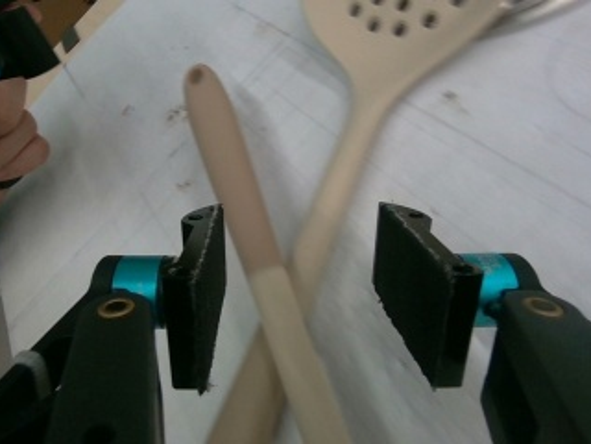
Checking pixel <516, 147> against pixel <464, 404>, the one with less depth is pixel <464, 404>.
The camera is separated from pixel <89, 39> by 34.0 cm.
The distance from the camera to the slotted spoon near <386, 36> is 18.9 cm.
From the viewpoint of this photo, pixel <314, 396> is 12.5 cm away.
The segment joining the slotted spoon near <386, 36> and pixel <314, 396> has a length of 15.8 cm.
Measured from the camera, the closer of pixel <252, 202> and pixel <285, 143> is pixel <252, 202>.
